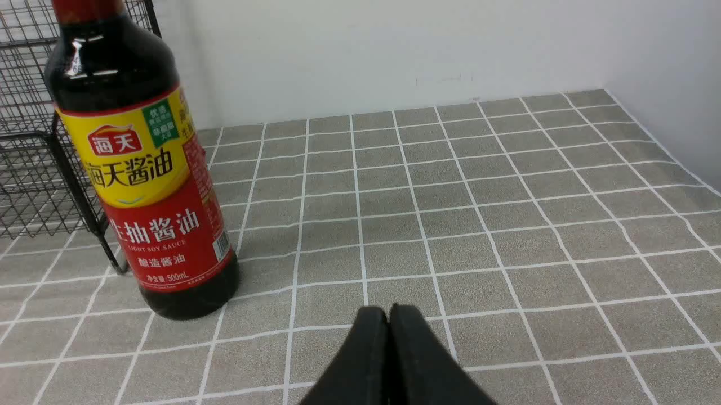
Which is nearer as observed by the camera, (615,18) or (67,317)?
(67,317)

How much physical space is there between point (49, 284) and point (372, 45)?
1.205ft

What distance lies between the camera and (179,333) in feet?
1.06

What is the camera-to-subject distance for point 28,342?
0.33m

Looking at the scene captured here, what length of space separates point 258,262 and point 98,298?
0.361 feet

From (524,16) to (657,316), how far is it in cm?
33.9

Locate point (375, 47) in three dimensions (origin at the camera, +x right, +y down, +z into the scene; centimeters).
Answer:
(1.5, -16.8, 53.7)

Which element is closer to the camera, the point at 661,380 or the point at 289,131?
the point at 661,380

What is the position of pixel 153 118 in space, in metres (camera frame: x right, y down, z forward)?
(-0.099, -0.042, 0.244)

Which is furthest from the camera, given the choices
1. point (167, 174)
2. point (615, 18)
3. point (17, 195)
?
point (615, 18)

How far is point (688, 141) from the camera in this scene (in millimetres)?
612

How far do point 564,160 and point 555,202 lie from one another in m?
0.07

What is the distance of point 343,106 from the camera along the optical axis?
1.884 feet

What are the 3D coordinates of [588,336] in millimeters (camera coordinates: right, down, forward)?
(136, 78, 307)

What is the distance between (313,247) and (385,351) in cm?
29.5

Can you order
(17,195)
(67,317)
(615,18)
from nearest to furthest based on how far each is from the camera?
(67,317)
(17,195)
(615,18)

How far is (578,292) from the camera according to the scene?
0.34 m

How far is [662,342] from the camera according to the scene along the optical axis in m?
0.30

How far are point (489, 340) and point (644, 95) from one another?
0.43 meters

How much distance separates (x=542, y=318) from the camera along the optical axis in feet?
1.05

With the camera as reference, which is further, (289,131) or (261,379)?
(289,131)

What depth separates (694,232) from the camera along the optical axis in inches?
14.80

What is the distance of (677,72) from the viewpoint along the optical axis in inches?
22.45
